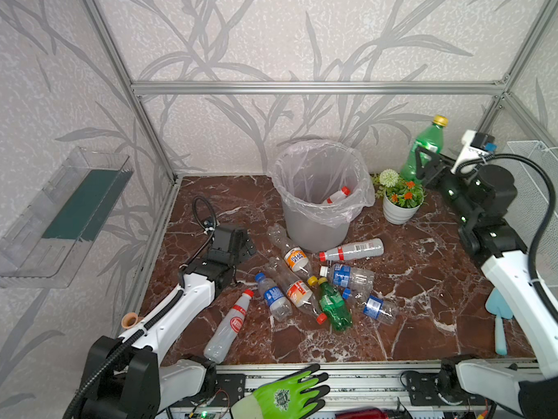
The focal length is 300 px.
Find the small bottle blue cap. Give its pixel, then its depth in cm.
(275, 298), 85.2 cm
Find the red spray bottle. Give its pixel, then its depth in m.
(383, 417), 0.684 m
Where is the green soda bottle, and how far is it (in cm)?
(332, 302), 86.1 cm
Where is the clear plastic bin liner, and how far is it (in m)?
(325, 183), 1.023 m
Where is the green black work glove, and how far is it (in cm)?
(298, 395), 73.1 cm
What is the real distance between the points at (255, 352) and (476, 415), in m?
0.559
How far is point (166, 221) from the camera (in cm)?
110.5
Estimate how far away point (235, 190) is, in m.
1.199
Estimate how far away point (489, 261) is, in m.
0.508
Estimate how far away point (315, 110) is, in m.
1.055
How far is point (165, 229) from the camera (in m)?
1.086
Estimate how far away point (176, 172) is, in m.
1.252
